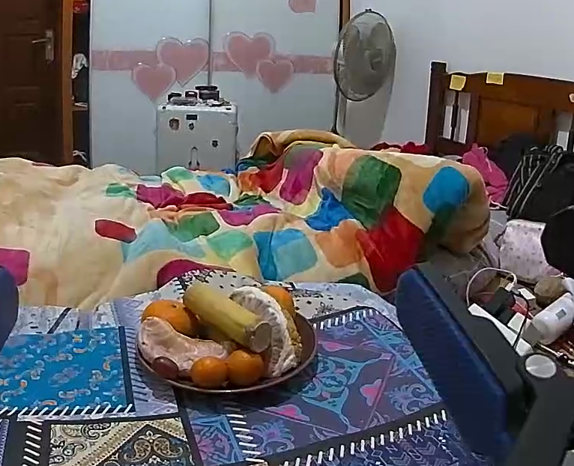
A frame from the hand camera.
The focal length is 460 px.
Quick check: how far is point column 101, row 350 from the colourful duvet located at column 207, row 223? 50.3 centimetres.
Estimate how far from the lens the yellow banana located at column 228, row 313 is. 45.2 centimetres.
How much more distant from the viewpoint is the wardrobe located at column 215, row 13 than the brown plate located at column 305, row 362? 166.1 centimetres.
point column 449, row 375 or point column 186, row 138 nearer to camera Point column 449, row 375.
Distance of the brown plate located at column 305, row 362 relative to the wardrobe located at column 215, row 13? 210.2 centimetres.
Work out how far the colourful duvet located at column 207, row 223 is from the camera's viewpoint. 95.3 centimetres.
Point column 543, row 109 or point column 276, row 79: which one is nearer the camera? Point column 543, row 109.
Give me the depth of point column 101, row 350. 47.6 centimetres.
